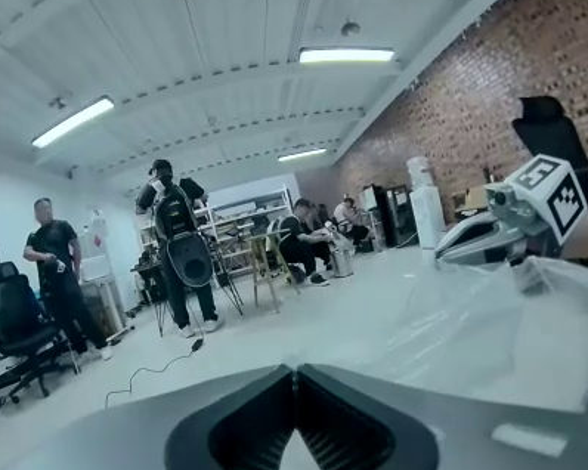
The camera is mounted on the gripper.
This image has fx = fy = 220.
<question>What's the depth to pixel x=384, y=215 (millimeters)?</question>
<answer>3898</answer>
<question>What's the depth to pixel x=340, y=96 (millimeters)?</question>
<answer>3813</answer>
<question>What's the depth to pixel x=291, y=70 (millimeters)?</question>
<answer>2662</answer>
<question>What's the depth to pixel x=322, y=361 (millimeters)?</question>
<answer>958</answer>
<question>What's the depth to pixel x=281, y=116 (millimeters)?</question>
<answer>4081</answer>
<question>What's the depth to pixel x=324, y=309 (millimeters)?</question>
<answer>1694</answer>
